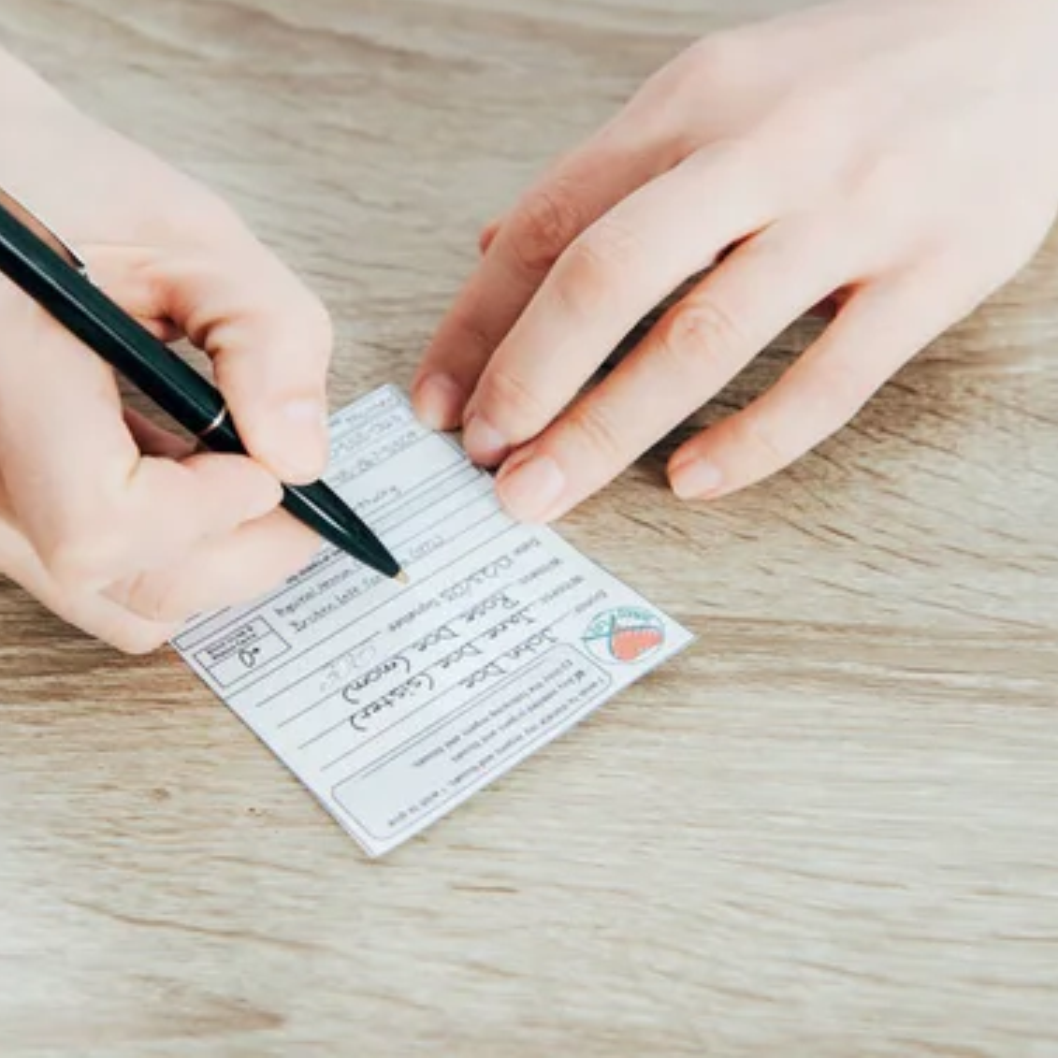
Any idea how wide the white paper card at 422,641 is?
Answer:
About 7.8cm, judging by the image.
